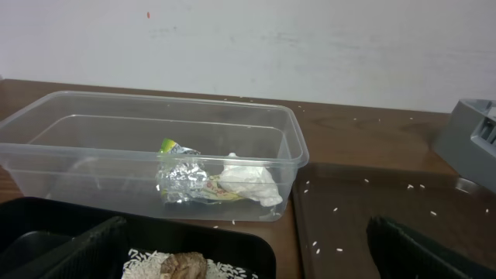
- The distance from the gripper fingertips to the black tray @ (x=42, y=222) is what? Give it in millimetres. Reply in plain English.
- The straight-line distance between the gripper tips and the black tray @ (x=42, y=222) is 269 millimetres.
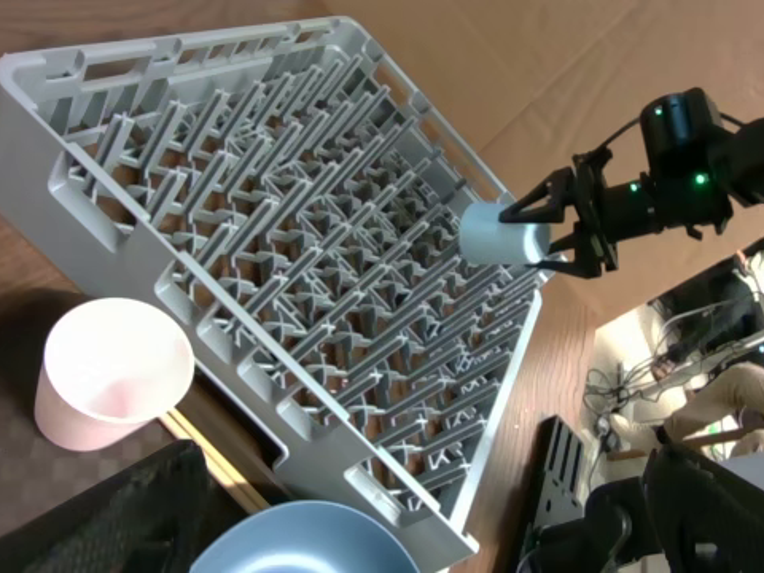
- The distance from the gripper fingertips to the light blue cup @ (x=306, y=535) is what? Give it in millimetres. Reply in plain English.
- The straight-line distance between the gripper tips and the light blue cup @ (x=306, y=535) is 316 millimetres.
